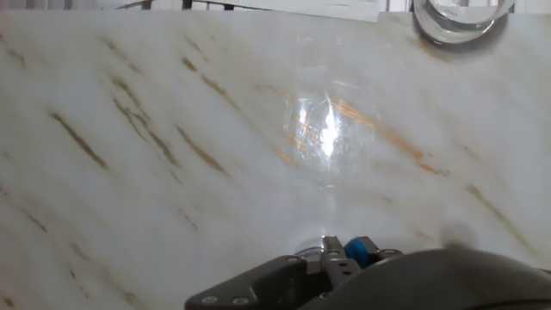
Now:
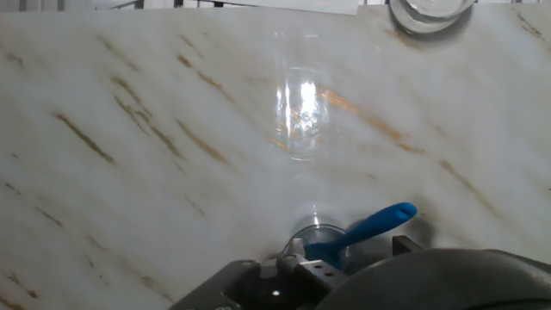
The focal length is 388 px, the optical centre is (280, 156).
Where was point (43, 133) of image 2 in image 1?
[37, 133]
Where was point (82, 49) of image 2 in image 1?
[84, 48]
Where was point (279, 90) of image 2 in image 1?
[288, 99]
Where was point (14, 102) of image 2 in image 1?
[11, 100]
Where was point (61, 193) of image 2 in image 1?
[49, 198]
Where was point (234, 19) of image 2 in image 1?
[245, 23]
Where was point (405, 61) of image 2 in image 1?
[429, 73]
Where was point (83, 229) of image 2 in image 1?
[68, 239]
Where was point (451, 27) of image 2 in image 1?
[483, 38]
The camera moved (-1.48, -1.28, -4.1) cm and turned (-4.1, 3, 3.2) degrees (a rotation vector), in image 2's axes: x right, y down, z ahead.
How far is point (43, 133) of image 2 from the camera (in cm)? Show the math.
In image 1: (37, 133)
Lens distortion: small
With the camera's turn undone = (37, 133) rotated by (4.1, -3, -3.2) degrees = (4, 118)
Disparity in x = 4 - 43 = -39 px
Pixels from centre = 4 - 280 = -276 px
Depth = (focal length · move right - pixels from centre · move ahead) / disparity = (388 · (-1.48) - (-276) · (-4.1)) / (-39) = (-574.24 - 1131.6) / (-39) = -1705.84 / (-39) = 43.7 cm
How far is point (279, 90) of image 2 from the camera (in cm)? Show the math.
In image 1: (288, 99)
Lens distortion: small
With the camera's turn undone = (288, 99) rotated by (4.1, -3, -3.2) degrees = (264, 70)
Disparity in y = 70 - 90 = -20 px
Pixels from centre = 70 - 156 = -86 px
Depth = (focal length · move down - pixels from centre · move ahead) / disparity = (388 · (-1.28) - (-86) · (-4.1)) / (-20) = (-496.64 - 352.6) / (-20) = -849.24 / (-20) = 42.5 cm
